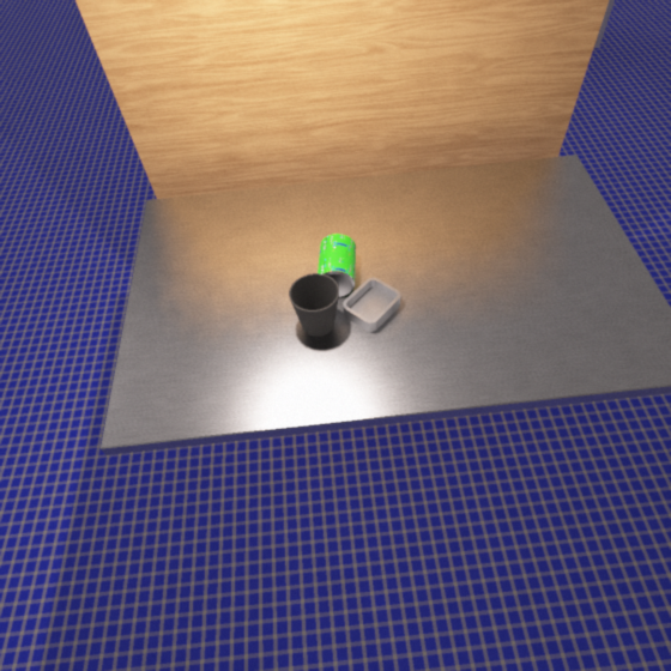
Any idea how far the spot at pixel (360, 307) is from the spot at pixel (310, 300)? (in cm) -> 9.7 cm
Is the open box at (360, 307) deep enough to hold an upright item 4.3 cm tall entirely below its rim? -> No
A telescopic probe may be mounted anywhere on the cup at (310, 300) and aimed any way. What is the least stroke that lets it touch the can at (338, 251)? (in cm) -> 2.3 cm
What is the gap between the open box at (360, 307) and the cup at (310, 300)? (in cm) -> 1.7 cm
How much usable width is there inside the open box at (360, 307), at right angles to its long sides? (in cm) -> 6.6 cm
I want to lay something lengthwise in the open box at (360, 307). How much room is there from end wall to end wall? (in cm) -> 8.6 cm
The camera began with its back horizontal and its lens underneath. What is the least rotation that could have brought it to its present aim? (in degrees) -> 37 degrees
